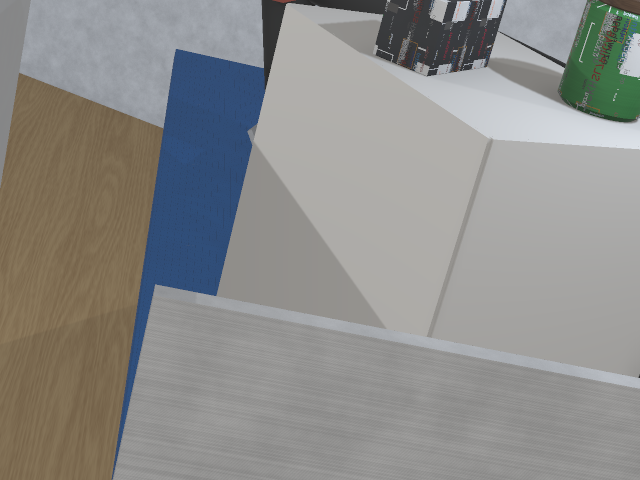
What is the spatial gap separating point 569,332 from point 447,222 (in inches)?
8.13

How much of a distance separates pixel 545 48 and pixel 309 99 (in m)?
3.373

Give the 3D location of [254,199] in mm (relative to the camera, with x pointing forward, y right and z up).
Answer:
(1479, -76, 47)

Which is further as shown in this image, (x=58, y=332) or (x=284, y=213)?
(x=58, y=332)

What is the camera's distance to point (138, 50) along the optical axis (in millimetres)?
5255

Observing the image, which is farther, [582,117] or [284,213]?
[284,213]

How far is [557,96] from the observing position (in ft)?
4.373

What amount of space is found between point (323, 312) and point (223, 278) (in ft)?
0.753

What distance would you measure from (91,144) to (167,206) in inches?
114.52

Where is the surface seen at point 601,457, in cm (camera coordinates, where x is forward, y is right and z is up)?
(108.0, 23.7, -18.3)

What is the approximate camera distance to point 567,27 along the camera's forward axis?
4555 millimetres

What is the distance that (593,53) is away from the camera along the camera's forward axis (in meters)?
1.274

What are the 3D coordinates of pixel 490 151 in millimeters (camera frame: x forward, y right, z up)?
(1125, 150, 78)

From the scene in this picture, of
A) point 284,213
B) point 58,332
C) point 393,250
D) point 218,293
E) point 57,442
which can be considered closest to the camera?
point 393,250

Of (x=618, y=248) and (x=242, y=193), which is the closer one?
(x=618, y=248)

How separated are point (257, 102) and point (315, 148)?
141.9 cm

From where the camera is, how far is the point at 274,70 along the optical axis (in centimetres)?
144.3

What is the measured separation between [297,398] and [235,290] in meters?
0.490

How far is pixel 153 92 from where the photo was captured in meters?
5.280

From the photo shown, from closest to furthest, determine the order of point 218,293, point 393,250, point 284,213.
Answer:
1. point 393,250
2. point 284,213
3. point 218,293

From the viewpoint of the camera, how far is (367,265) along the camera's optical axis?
4.199 feet

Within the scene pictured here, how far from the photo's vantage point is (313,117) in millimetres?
1370

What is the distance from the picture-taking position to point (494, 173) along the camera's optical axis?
3.735ft
